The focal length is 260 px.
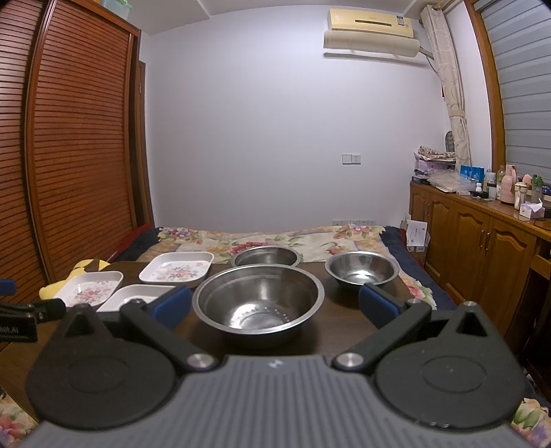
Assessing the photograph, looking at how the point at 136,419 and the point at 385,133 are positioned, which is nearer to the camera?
the point at 136,419

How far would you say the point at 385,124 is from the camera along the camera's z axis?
2.036 m

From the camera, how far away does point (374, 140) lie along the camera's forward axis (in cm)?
208.9

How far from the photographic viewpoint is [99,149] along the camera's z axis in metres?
1.010

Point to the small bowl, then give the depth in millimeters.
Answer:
[362,269], 464 millimeters

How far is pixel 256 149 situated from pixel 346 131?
818mm

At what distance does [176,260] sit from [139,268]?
95 millimetres

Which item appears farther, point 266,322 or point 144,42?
point 144,42

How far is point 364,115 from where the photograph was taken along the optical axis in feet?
6.678

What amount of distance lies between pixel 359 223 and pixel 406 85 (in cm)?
142.1

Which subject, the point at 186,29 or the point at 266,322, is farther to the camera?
the point at 186,29

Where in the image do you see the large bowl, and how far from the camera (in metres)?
(258, 299), 0.388 metres

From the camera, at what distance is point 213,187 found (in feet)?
7.584

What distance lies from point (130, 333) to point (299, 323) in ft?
0.685

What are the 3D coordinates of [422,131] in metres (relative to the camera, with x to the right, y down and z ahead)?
(1.360, -0.901, 2.008)

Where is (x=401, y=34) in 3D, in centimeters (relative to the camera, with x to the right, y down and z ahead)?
(110.9, -173.5, 160.8)

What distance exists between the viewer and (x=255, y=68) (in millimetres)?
1982

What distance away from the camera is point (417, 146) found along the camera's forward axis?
6.742 feet

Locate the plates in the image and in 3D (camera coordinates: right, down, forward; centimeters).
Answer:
[175, 267], at (-22.8, 8.9, 53.5)

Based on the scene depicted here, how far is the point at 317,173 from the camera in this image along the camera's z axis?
2215mm
